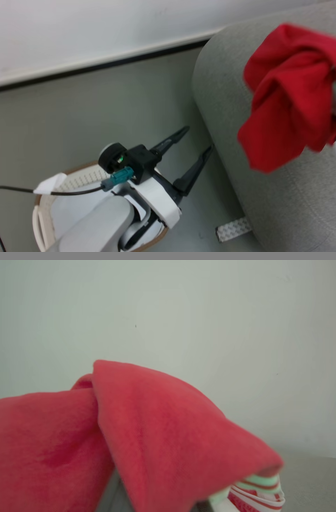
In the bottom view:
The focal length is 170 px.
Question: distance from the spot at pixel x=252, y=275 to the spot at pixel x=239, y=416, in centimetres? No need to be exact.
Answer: Looks like 46 centimetres.

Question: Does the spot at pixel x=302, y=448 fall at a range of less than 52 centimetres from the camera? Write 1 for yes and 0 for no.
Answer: 0

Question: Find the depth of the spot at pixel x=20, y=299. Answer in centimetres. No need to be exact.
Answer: Depth: 47 centimetres.

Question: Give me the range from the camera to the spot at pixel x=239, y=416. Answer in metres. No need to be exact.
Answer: Maybe 0.68 metres.

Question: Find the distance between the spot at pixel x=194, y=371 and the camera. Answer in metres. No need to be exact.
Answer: Somewhere near 0.60 metres.

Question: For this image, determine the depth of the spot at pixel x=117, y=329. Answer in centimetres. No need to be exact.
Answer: It's roughly 53 centimetres from the lens.

